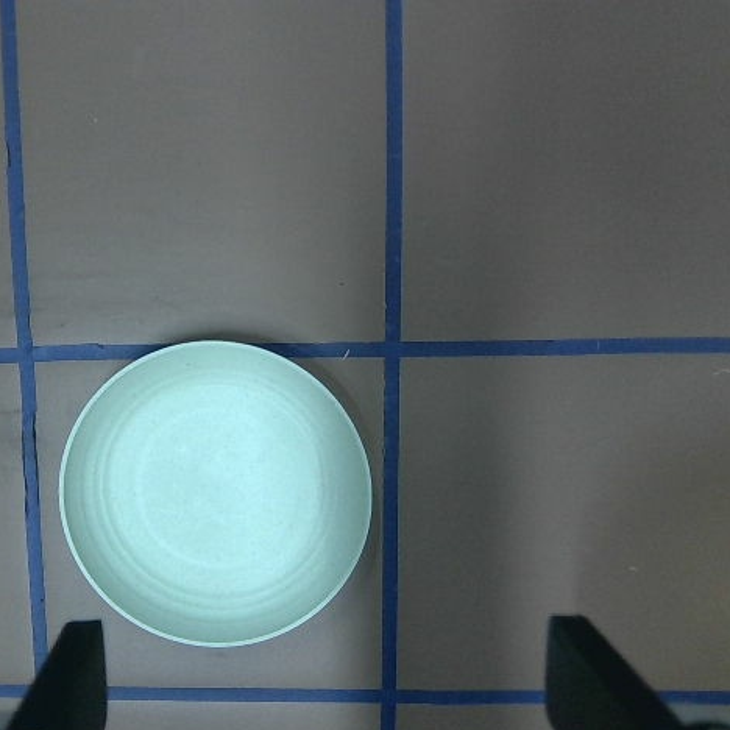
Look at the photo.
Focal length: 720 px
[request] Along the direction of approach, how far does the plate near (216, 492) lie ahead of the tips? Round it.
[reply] 32cm forward.
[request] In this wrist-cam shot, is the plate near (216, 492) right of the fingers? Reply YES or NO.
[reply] NO
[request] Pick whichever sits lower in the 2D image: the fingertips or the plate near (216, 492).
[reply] The fingertips.
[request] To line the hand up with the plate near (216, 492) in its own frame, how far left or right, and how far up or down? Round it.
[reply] 5cm left and 5cm down.
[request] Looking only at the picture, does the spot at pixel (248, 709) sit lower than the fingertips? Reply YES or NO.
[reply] YES.
